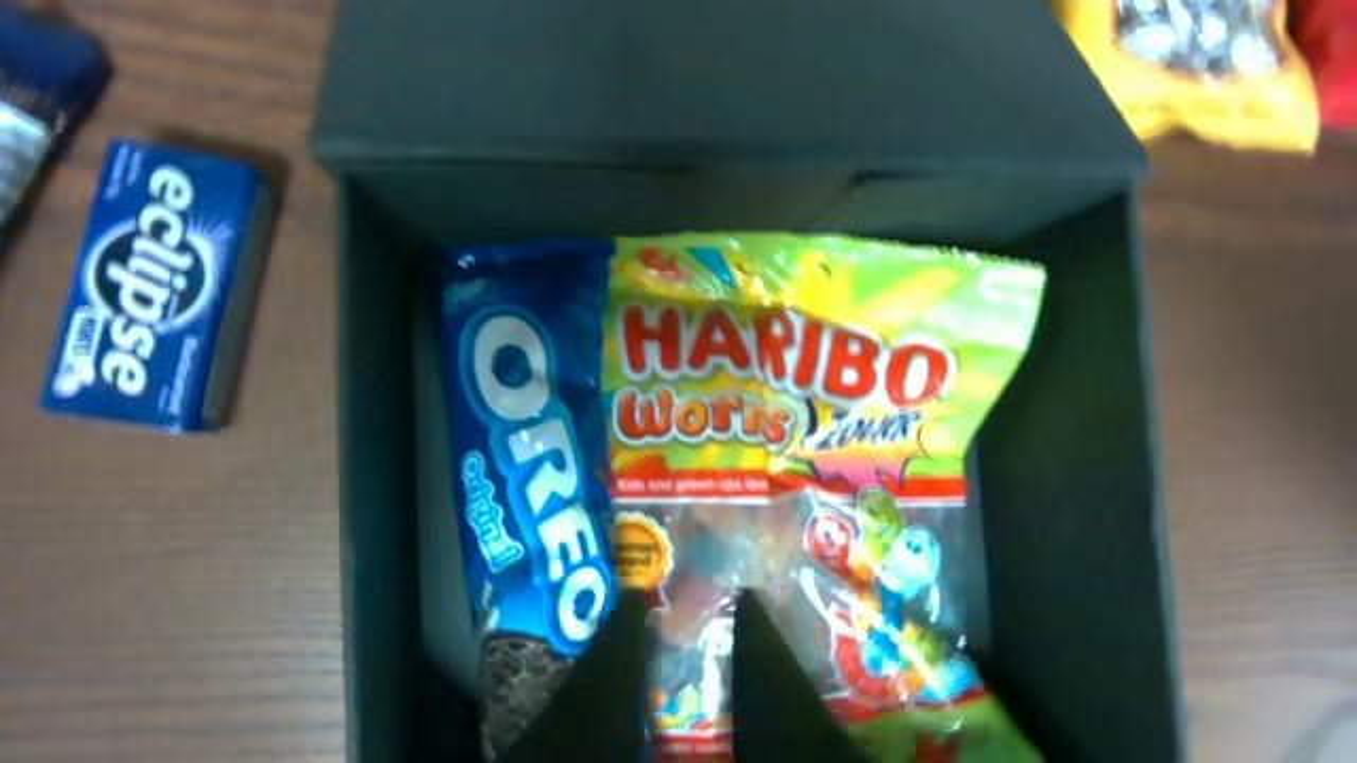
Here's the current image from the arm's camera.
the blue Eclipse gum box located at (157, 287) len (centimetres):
8
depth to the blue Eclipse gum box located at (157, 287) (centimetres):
18
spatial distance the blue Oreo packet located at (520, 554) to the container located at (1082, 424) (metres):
0.16
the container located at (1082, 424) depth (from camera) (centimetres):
20
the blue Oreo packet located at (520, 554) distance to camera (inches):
7
